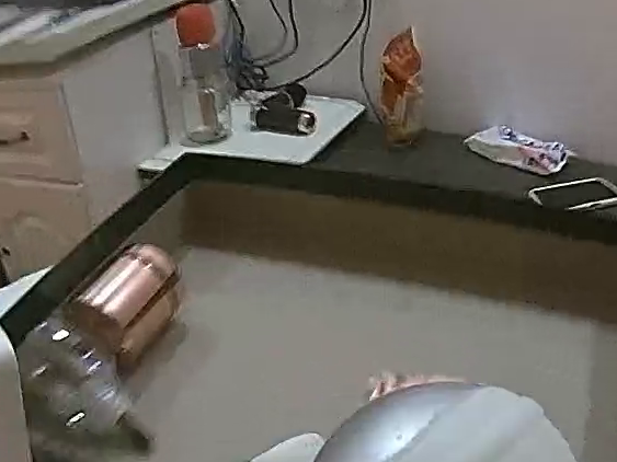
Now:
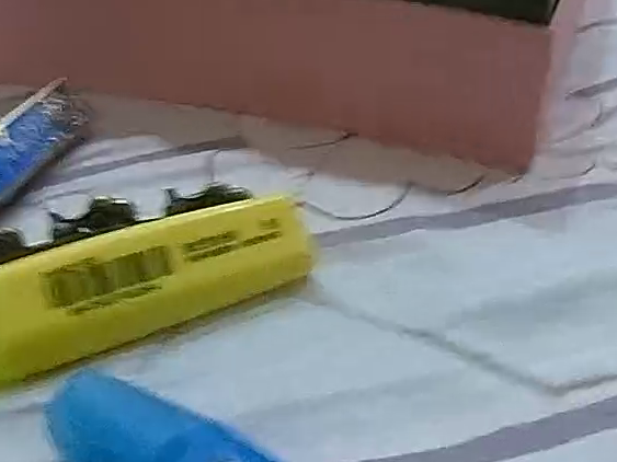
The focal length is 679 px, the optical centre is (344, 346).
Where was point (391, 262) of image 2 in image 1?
out of view
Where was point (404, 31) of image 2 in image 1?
out of view
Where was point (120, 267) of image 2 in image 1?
out of view
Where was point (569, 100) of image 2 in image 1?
out of view
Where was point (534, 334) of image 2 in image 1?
out of view
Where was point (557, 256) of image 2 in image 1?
out of view
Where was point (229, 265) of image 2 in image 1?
out of view
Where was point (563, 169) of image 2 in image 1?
out of view
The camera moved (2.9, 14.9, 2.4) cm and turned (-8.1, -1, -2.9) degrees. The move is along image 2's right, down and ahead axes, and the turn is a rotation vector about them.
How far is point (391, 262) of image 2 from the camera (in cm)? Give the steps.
In image 1: out of view, so can't triangulate
Depth ≈ 16.2 cm
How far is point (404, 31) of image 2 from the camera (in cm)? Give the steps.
In image 1: out of view, so can't triangulate
Depth ≈ 17.5 cm
